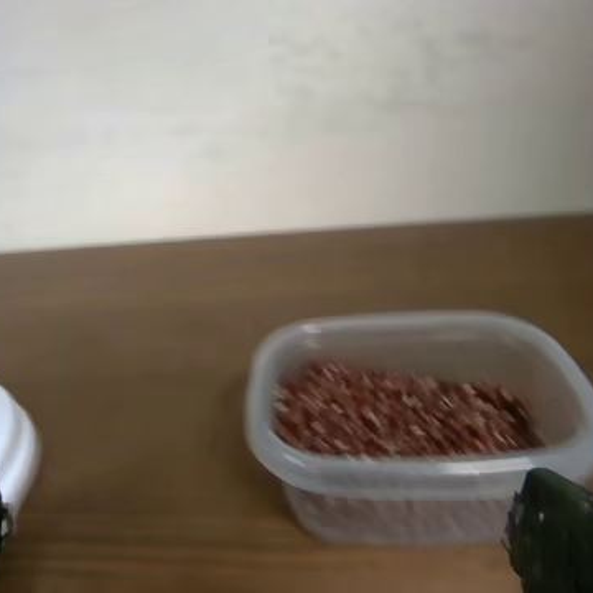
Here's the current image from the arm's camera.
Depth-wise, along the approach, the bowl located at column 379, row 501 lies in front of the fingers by 10.8 cm.
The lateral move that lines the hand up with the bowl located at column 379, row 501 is 5.1 cm to the right.
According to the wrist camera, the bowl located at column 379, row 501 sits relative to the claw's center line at 11.2 cm down.
